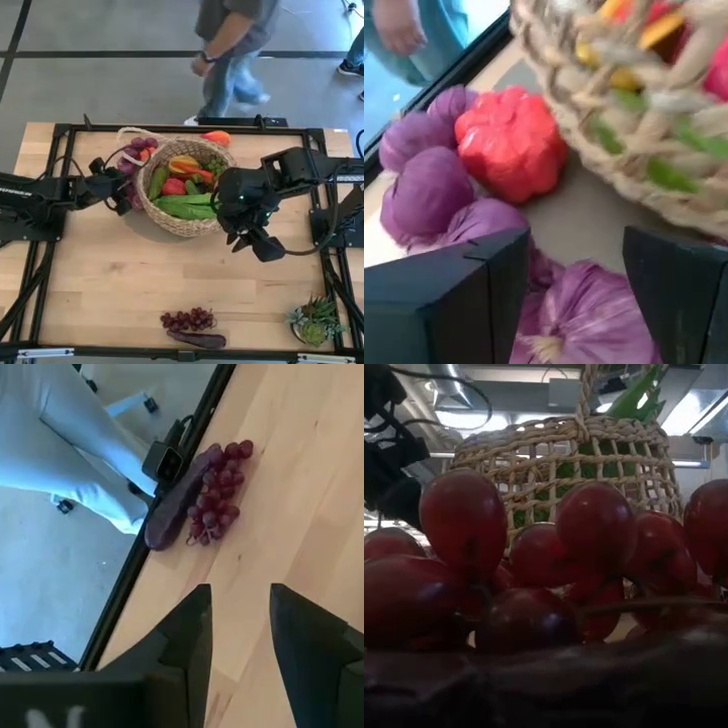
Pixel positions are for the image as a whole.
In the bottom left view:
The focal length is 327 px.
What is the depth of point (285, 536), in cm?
40.9
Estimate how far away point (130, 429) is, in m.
1.62
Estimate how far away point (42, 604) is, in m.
1.55
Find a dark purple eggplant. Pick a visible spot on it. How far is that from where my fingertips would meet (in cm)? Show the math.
Where the fingertips would meet: pixel (242, 599), depth ≈ 10.9 cm
Dark purple eggplant: pixel (175, 507), depth ≈ 43.4 cm
Forward = object depth - fingertip depth = 43.4 - 10.9 = 32.5 cm
Right of the fingertips ≈ -5.7 cm
Down from the fingertips ≈ -6.8 cm
Straight-line distance = √(forward² + right² + down²) = √(32.5² + (-5.7)² + (-6.8)²) = 33.7 cm
